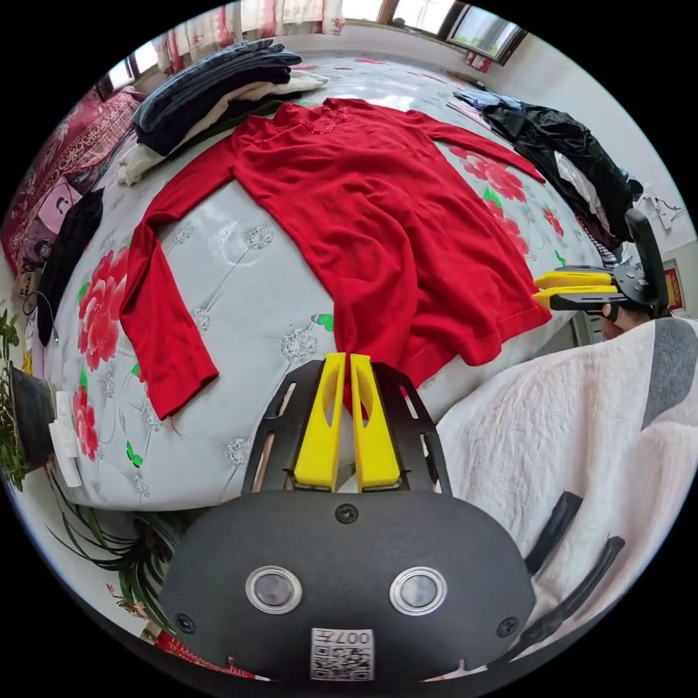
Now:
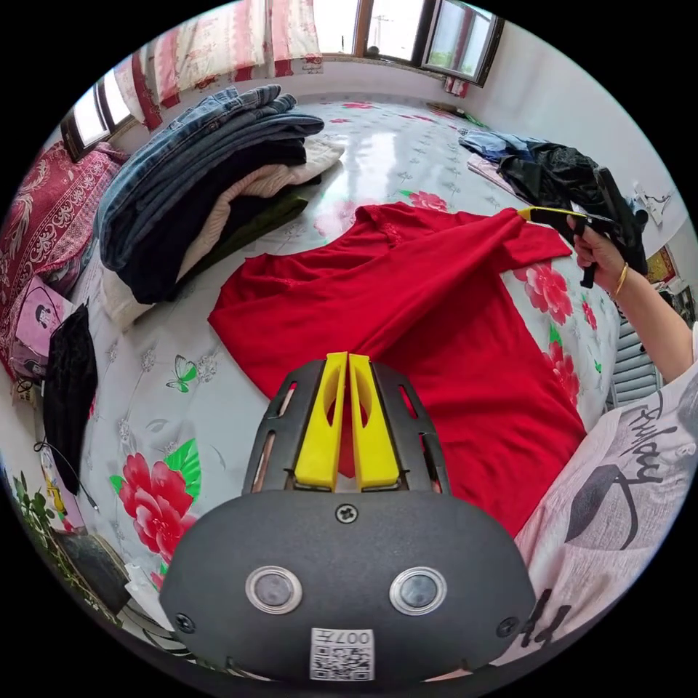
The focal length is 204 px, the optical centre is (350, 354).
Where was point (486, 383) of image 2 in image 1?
[386, 180]
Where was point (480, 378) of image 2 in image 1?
[380, 177]
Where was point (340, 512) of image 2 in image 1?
on the gripper
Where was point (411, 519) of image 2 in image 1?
on the gripper
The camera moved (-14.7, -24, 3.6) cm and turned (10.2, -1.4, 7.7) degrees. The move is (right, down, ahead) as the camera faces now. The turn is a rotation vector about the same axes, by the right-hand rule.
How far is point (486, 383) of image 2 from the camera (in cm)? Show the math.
Match in image 1: (386, 180)
Lens distortion: too large to triangulate
Depth by eye ≈ 22.5 cm
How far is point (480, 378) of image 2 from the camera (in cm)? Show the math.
Match in image 1: (380, 177)
Lens distortion: too large to triangulate
Depth by eye ≈ 22.7 cm
